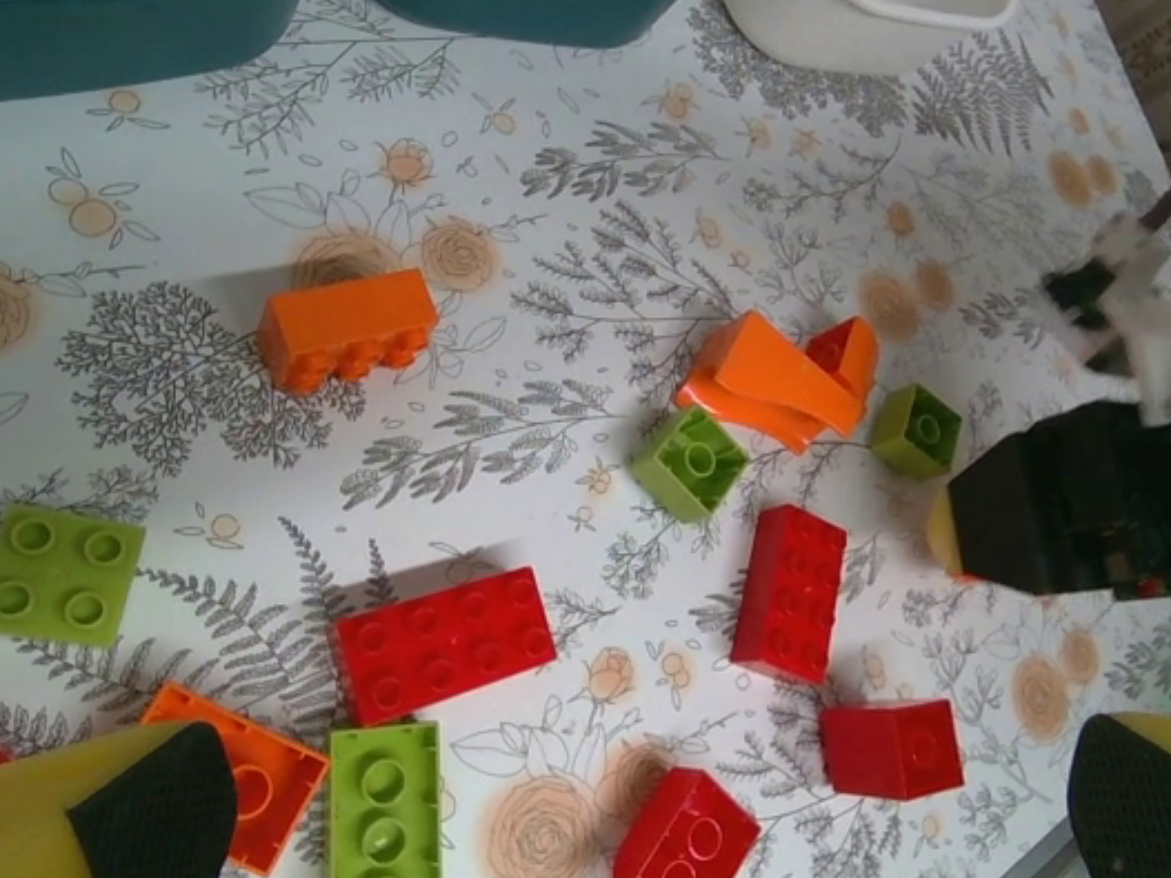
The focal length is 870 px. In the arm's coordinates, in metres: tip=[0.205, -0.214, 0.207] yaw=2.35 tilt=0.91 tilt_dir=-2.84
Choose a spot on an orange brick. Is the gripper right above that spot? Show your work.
Orange brick: pixel (349, 327)
Where the gripper would land: (322, 747)
Offset right in the image: about -0.007 m (measured parallel to the ground, though from here the point appears right of the landing spot)
Offset up in the image: about 0.118 m
Image right, in the arm's axes = (cos(yaw), sin(yaw)) = (cos(2.35), sin(2.35)) = (-0.703, 0.711)
Image up, in the arm's axes = (-sin(yaw), cos(yaw)) = (-0.711, -0.703)
Move = offset right * image right + offset up * image up = -0.007 * (-0.703, 0.711) + 0.118 * (-0.711, -0.703) = (-0.079, -0.088) m
Target = tip + move = (0.205, -0.214) + (-0.079, -0.088) = (0.126, -0.302) m
Length of the move = sqrt((-0.079)^2 + (-0.088)^2) = 0.118 m
Lined up (within 0.02 m)? 0.118 >= 0.02, so no
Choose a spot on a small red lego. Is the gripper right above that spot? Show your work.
Small red lego: pixel (418, 652)
Where the gripper would land: (322, 747)
Offset right in the image: about 0.025 m
Offset up in the image: about 0.026 m
Image right, in the arm's axes = (cos(yaw), sin(yaw)) = (cos(2.35), sin(2.35)) = (-0.703, 0.711)
Image up, in the arm's axes = (-sin(yaw), cos(yaw)) = (-0.711, -0.703)
Move = offset right * image right + offset up * image up = 0.025 * (-0.703, 0.711) + 0.026 * (-0.711, -0.703) = (-0.036, -0.001) m
Target = tip + move = (0.205, -0.214) + (-0.036, -0.001) = (0.169, -0.215) m
Length of the move = sqrt((-0.036)^2 + (-0.001)^2) = 0.036 m
Lined up (within 0.02 m)? 0.036 >= 0.02, so no
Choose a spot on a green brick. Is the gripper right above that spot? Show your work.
Green brick: pixel (58, 574)
Where the gripper would land: (322, 747)
Offset right in the image: about -0.070 m
Offset up in the image: about 0.042 m
Image right, in the arm's axes = (cos(yaw), sin(yaw)) = (cos(2.35), sin(2.35)) = (-0.703, 0.711)
Image up, in the arm's axes = (-sin(yaw), cos(yaw)) = (-0.711, -0.703)
Move = offset right * image right + offset up * image up = -0.070 * (-0.703, 0.711) + 0.042 * (-0.711, -0.703) = (0.019, -0.079) m
Target = tip + move = (0.205, -0.214) + (0.019, -0.079) = (0.224, -0.293) m
Length of the move = sqrt(0.019^2 + (-0.079)^2) = 0.081 m
Lined up (within 0.02 m)? 0.081 >= 0.02, so no
